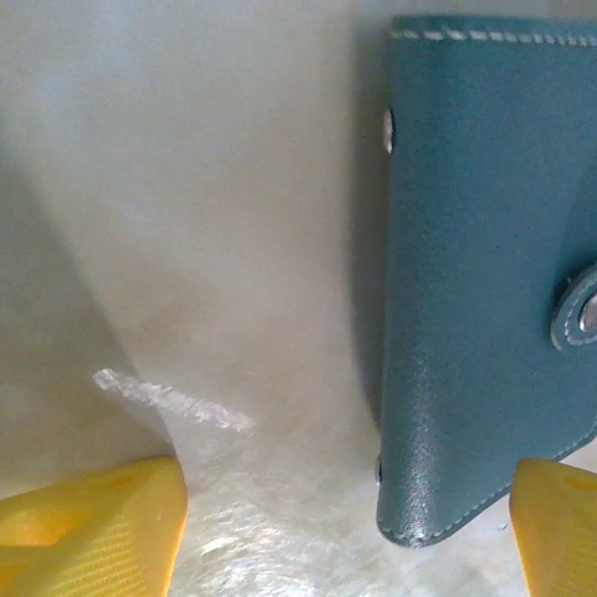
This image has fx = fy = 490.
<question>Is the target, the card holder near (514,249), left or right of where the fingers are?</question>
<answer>right</answer>
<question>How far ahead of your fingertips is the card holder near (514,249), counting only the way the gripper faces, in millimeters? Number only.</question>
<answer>13</answer>
